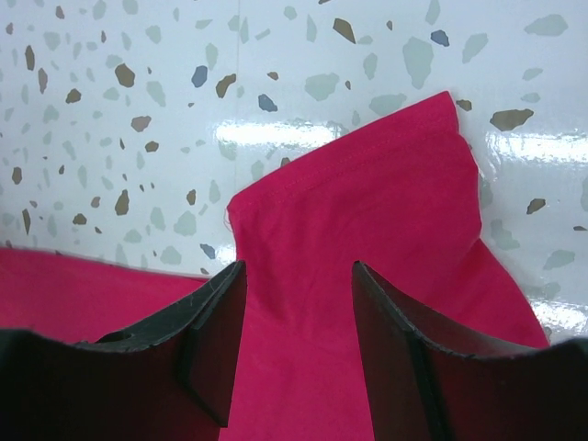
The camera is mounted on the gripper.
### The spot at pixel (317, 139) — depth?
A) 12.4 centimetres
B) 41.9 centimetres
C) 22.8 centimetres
C)

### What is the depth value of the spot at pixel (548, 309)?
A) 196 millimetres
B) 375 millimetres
A)

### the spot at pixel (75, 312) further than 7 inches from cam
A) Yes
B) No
A)

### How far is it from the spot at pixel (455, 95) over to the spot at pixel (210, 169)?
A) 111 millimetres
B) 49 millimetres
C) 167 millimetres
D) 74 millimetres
C)

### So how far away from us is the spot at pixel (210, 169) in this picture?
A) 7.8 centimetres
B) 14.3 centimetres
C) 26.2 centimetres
C)

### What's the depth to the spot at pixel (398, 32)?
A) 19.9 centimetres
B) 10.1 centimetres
A)

